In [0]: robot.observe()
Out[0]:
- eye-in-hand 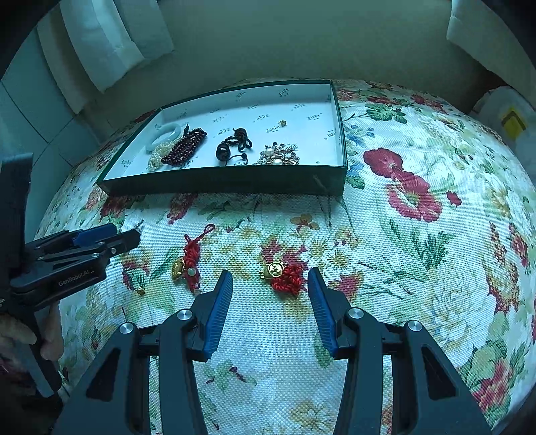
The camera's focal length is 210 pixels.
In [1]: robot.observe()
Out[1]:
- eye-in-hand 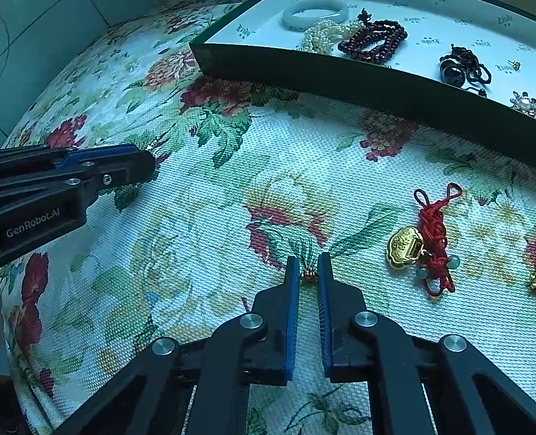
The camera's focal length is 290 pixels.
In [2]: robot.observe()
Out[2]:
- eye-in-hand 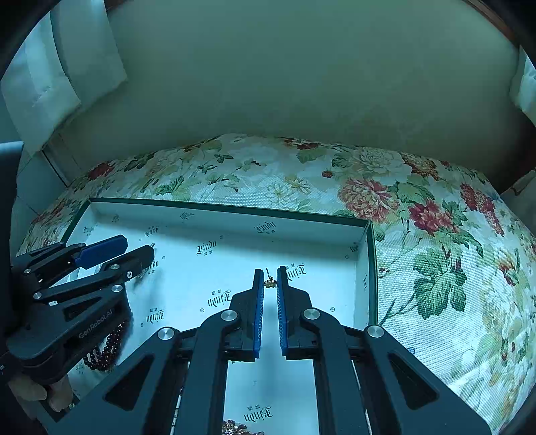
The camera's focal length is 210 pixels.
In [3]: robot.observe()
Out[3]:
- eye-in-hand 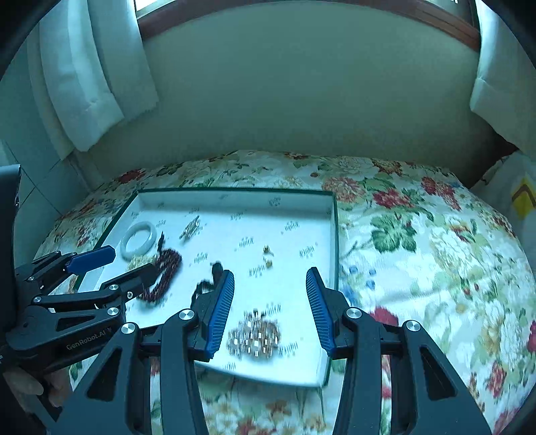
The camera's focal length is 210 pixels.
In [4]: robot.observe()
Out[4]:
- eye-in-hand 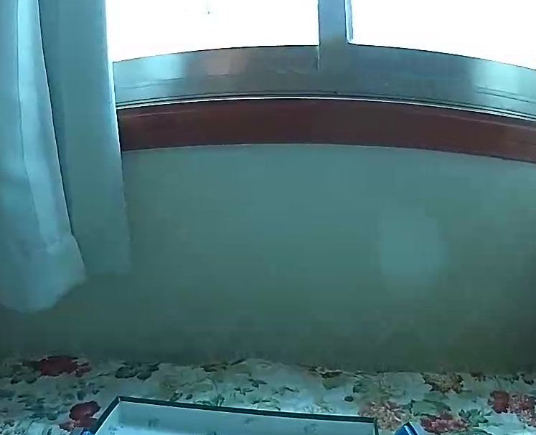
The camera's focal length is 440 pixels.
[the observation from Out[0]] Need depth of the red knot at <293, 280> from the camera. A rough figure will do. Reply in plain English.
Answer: The camera is 13 centimetres from the red knot at <293, 280>.
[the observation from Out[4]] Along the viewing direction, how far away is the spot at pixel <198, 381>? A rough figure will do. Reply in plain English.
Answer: 62 centimetres, roughly.
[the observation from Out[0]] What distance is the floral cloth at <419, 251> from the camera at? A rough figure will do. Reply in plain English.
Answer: 13 centimetres or so.
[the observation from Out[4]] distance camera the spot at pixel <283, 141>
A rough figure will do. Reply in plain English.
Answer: Its depth is about 67 centimetres.
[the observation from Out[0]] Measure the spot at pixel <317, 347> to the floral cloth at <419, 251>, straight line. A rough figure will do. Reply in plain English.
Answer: I'd say 11 centimetres.
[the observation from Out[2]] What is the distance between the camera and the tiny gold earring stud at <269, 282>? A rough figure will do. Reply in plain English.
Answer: Its depth is about 15 centimetres.
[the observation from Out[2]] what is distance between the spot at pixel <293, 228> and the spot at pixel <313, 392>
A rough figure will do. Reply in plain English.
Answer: ~12 centimetres
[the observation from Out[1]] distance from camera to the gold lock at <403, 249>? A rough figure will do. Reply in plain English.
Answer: That's 12 centimetres.
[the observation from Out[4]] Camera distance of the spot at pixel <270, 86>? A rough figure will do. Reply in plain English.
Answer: I'd estimate 77 centimetres.
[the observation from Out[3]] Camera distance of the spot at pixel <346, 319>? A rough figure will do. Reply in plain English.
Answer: It's roughly 7 centimetres from the lens.
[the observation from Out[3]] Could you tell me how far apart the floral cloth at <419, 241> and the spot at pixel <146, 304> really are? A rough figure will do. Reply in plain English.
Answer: Around 35 centimetres.
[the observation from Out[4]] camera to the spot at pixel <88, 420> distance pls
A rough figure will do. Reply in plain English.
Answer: 53 centimetres or so.
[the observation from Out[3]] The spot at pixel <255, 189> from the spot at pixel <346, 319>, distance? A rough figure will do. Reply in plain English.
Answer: About 22 centimetres, straight-line.
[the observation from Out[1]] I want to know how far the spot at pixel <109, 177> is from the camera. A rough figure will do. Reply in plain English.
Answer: Maybe 14 centimetres.
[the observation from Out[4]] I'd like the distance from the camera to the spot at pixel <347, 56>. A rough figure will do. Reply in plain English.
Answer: Around 74 centimetres.
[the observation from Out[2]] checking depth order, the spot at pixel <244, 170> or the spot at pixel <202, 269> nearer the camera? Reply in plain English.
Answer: The spot at pixel <202, 269> is closer to the camera.
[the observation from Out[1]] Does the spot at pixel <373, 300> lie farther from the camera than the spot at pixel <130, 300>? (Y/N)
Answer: N
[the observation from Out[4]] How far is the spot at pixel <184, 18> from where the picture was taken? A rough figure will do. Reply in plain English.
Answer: 78 centimetres, roughly.
